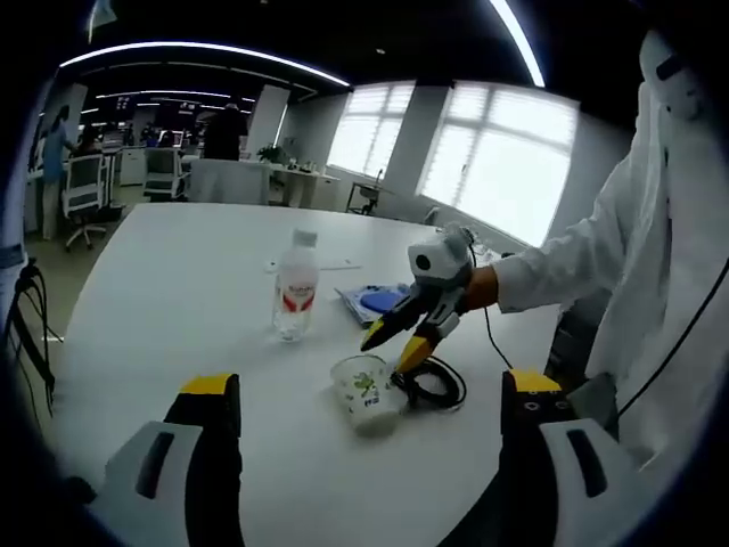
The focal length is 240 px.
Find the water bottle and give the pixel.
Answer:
(295, 286)

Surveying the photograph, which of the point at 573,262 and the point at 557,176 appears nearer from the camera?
the point at 573,262

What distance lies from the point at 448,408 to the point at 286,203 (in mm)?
4431

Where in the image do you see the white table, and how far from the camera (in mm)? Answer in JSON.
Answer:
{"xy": [171, 284], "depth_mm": 346}

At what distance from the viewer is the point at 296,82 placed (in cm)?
395.2

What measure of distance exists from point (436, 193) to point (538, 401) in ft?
10.01

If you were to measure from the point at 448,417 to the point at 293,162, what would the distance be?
11.660 feet

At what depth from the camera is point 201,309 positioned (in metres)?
0.33

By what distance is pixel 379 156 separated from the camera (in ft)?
11.42

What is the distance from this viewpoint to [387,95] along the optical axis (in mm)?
3242

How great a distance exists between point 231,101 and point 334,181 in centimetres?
201.1

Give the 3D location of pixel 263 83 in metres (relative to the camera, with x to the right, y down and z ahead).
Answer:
(-2.514, -4.394, 3.917)

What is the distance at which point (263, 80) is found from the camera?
3.85 m

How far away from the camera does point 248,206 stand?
3.058ft

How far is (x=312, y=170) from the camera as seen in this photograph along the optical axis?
3391mm

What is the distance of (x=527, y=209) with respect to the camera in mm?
2033

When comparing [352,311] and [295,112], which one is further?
[295,112]

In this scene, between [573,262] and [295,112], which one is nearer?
[573,262]

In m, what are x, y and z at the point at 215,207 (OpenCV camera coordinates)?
(-0.633, -0.258, 0.808)

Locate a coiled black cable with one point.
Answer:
[439,385]
